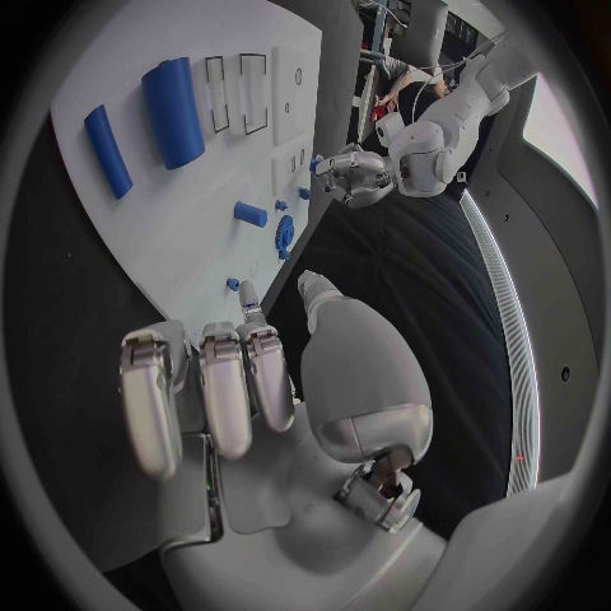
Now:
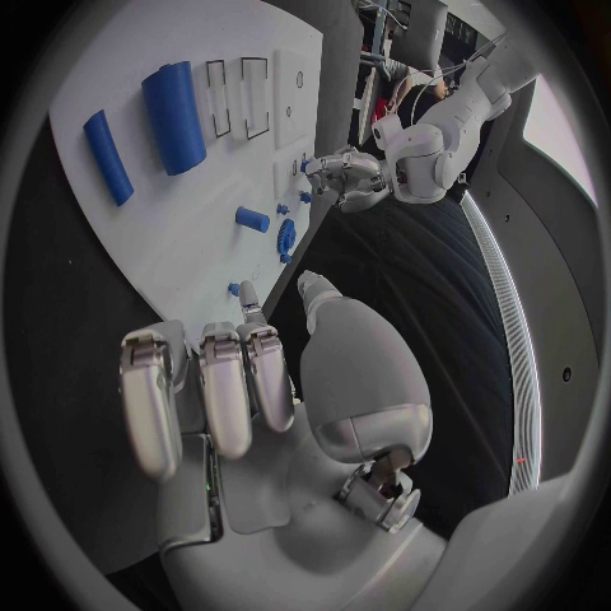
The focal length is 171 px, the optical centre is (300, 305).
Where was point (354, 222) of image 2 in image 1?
[353, 219]
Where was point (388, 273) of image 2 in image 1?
[387, 270]
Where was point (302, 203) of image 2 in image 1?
[300, 199]
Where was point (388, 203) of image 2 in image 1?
[388, 201]
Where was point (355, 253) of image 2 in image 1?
[354, 251]
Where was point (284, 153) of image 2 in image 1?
[282, 149]
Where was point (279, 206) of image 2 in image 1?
[277, 202]
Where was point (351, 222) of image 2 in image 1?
[350, 219]
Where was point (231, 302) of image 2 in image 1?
[229, 297]
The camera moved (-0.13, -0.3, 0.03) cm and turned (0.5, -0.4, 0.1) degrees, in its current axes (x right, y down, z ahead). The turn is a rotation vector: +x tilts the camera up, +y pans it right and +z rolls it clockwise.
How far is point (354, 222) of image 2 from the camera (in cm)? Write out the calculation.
In image 1: (353, 219)
Lens distortion: too large to triangulate
Depth by eye ≈ 107.7 cm
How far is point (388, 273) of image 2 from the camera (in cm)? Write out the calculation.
In image 1: (387, 270)
Lens distortion: too large to triangulate
Depth by eye ≈ 89.3 cm
